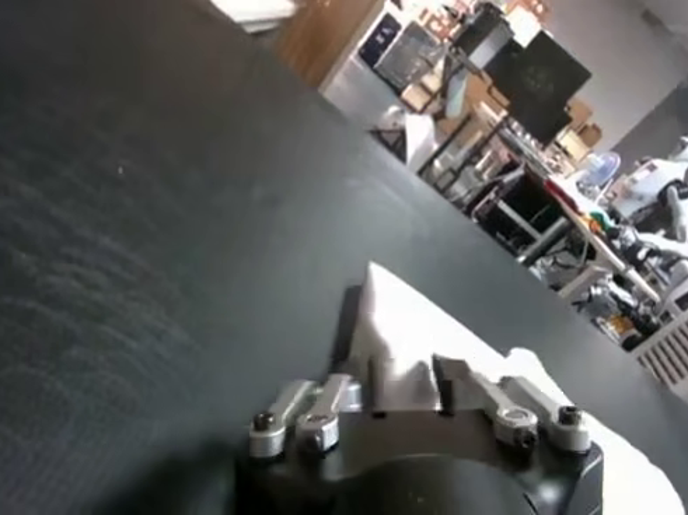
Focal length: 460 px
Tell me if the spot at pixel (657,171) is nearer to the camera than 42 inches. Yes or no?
no
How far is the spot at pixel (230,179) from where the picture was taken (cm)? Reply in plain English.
The distance between the lens and the spot at pixel (230,179) is 31 centimetres.
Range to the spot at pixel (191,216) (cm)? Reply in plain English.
The spot at pixel (191,216) sits 26 centimetres from the camera.
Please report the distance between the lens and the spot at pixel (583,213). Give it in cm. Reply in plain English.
The camera is separated from the spot at pixel (583,213) by 176 centimetres.
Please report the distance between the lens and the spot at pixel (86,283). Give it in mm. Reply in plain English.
From where the picture was taken, the spot at pixel (86,283) is about 189 millimetres away.
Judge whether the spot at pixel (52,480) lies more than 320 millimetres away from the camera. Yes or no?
no
